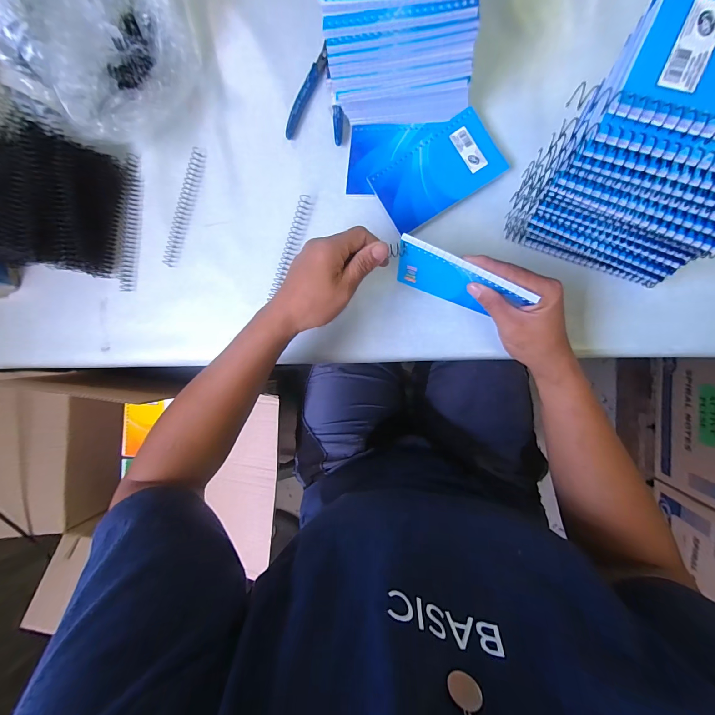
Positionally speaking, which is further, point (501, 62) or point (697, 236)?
point (501, 62)

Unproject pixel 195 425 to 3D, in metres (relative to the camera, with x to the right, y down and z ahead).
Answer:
(-0.147, 0.062, 0.285)

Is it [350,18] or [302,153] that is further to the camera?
[302,153]

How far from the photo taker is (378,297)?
1.191 feet

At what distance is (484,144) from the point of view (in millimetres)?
336

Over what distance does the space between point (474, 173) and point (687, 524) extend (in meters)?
0.98

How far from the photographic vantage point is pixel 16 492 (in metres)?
0.57

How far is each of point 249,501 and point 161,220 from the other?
43.4cm

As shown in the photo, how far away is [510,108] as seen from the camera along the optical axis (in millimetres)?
338

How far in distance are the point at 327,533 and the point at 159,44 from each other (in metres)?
0.57

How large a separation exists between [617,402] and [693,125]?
111.3 cm

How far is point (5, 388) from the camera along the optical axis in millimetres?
532

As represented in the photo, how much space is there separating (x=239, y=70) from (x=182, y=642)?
0.57 meters

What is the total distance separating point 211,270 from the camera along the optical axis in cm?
40.9

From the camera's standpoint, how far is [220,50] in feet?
1.31

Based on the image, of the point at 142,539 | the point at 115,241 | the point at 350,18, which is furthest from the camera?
the point at 115,241

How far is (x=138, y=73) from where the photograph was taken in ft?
1.28

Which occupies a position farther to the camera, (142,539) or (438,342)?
(438,342)

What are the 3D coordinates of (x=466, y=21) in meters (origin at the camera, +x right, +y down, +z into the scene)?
(0.092, -0.283, 0.264)

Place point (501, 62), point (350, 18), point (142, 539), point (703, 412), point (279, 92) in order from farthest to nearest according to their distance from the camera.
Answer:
point (703, 412) → point (279, 92) → point (501, 62) → point (350, 18) → point (142, 539)

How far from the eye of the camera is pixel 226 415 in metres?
0.30

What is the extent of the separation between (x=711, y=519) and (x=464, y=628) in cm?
88.9

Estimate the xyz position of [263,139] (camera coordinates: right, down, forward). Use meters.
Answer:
(-0.118, -0.273, 0.393)
